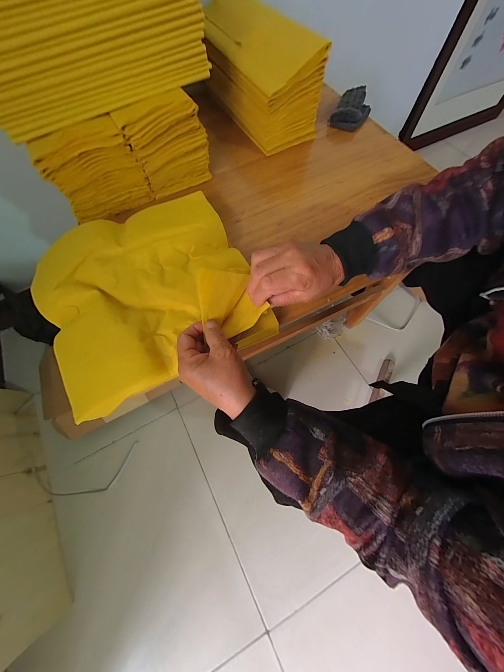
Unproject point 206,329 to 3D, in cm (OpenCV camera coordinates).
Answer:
(-5.4, -0.7, 26.7)

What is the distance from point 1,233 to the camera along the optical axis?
62.6cm

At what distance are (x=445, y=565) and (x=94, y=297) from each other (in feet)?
1.458

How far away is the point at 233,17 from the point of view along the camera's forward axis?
16.92 inches

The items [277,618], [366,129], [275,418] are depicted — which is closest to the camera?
[275,418]

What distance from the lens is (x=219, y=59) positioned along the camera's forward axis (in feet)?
1.482

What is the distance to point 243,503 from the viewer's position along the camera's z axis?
64.2 centimetres

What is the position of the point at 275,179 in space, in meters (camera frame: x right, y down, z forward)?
(0.047, -0.315, 0.447)

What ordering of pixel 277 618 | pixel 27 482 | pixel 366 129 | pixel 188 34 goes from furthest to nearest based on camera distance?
pixel 27 482 → pixel 277 618 → pixel 366 129 → pixel 188 34

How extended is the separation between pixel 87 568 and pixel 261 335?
0.829 metres

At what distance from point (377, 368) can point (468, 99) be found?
1.424 m

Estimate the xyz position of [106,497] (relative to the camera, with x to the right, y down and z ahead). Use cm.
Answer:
(-42.9, 47.7, 65.8)

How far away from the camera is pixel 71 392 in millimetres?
292

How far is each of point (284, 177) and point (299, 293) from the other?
12.67 inches

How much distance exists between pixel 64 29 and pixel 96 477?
932 mm

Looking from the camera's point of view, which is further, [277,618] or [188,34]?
[277,618]

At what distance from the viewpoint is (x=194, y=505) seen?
0.672 m

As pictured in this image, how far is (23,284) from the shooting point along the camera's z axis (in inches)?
29.47

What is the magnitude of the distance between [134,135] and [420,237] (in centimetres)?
43.0

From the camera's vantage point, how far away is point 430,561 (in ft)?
0.522

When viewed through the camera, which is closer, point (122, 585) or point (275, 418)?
point (275, 418)

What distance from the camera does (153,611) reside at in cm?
56.4

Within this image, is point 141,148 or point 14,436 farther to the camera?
point 14,436
